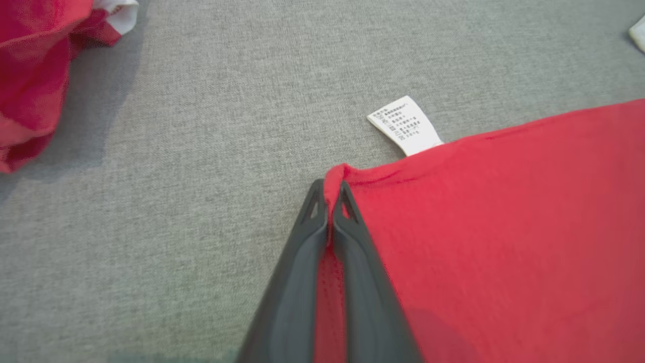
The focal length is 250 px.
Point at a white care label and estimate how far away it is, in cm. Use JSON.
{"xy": [405, 126], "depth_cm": 12.1}
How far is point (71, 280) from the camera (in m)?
0.095
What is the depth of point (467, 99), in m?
0.130
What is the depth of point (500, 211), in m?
0.110
